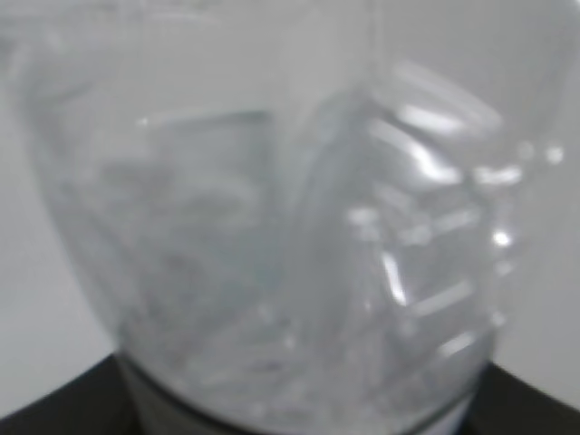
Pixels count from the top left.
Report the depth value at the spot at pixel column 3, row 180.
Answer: 34.1cm
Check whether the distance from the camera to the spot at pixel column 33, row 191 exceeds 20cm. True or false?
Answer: true
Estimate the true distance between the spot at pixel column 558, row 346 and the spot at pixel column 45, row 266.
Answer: 41.8cm
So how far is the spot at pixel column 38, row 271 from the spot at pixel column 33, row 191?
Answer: 6.7cm
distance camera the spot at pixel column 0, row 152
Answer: 34.0cm
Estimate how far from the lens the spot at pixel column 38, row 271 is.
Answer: 37.5cm
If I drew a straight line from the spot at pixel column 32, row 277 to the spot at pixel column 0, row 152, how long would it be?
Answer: 10.4cm
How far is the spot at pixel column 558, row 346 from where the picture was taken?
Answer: 33.9cm
